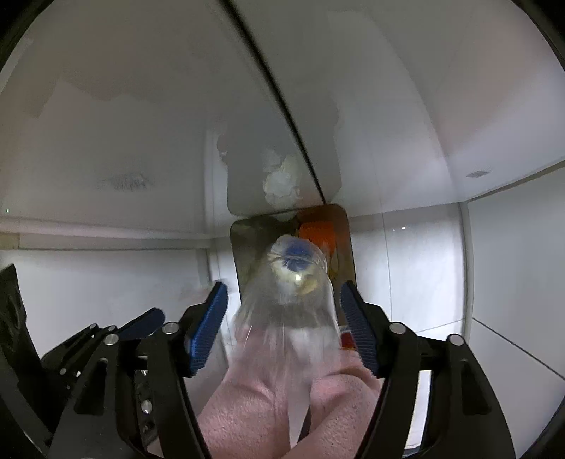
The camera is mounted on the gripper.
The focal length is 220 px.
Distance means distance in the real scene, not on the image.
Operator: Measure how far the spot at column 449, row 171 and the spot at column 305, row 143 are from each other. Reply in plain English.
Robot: Straight-line distance, the spot at column 449, row 171 to the spot at column 305, row 143: 19.6 cm.
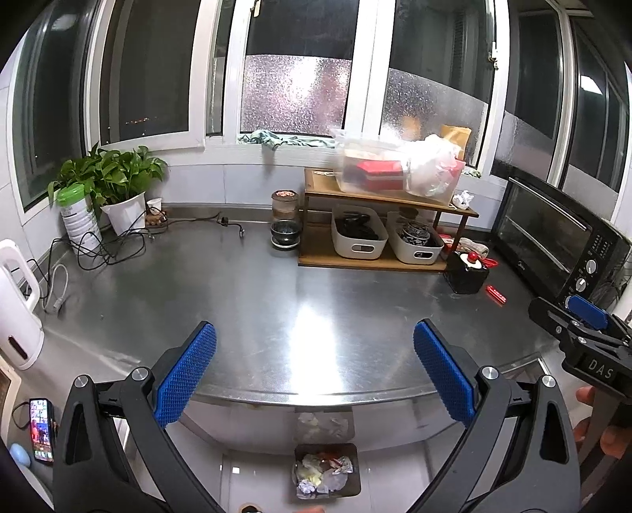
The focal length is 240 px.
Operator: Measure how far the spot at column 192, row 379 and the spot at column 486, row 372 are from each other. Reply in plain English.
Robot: Straight-line distance, the spot at column 192, row 379 to the spot at column 486, row 372: 11.7 cm.
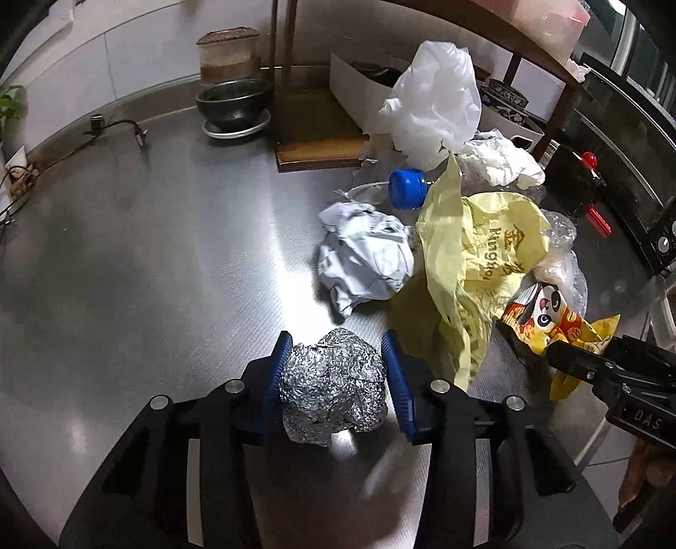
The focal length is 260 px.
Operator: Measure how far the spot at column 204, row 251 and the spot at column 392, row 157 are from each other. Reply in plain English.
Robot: Straight-line distance, the spot at column 204, row 251 to the spot at column 392, row 157: 14.8 cm.
